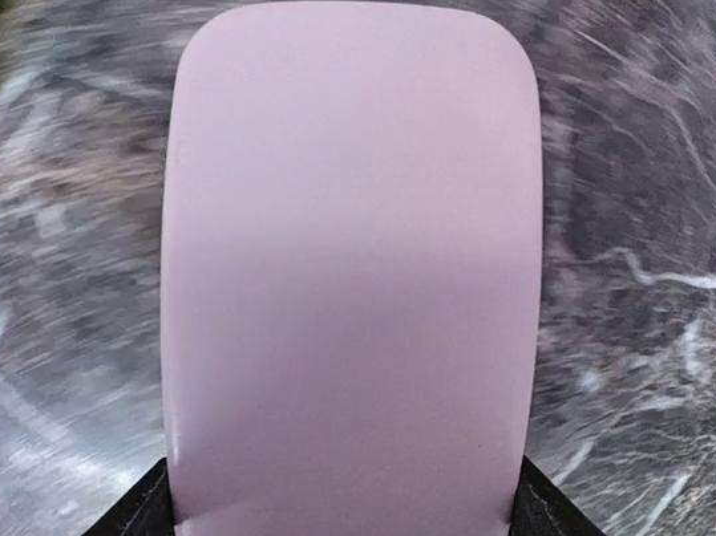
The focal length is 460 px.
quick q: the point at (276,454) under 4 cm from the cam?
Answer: No
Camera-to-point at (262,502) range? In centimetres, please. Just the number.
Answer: 7.6
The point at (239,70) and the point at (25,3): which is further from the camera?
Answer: point at (25,3)
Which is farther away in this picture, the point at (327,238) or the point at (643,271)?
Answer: point at (643,271)
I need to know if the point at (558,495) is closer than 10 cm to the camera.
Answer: Yes
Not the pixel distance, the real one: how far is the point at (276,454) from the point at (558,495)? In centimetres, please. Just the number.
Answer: 5.3
